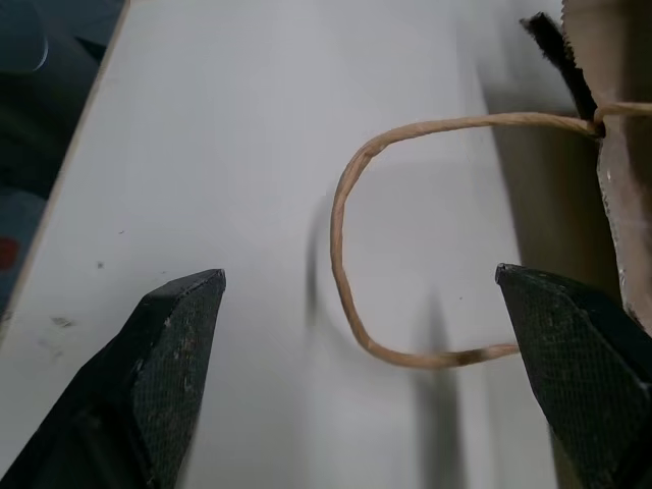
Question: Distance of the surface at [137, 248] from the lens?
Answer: 0.112 metres

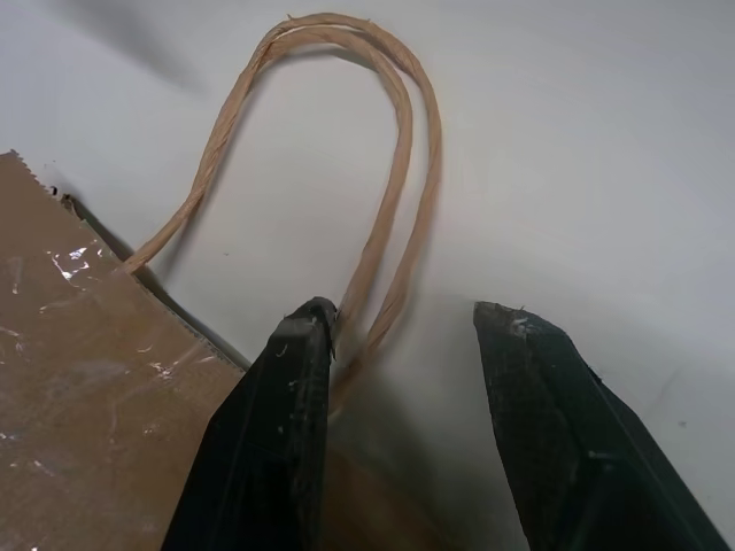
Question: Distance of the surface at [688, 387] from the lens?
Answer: 0.084 metres

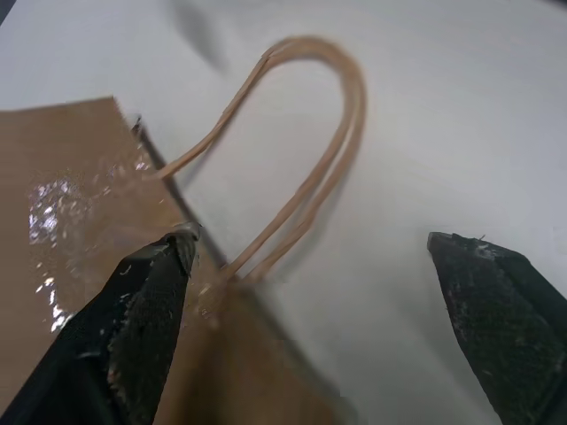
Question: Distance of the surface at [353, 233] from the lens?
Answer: 0.116 metres

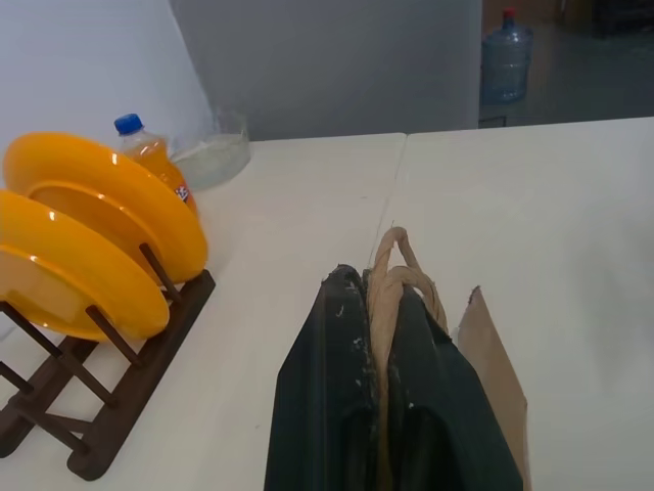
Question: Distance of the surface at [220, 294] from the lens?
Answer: 0.420 metres

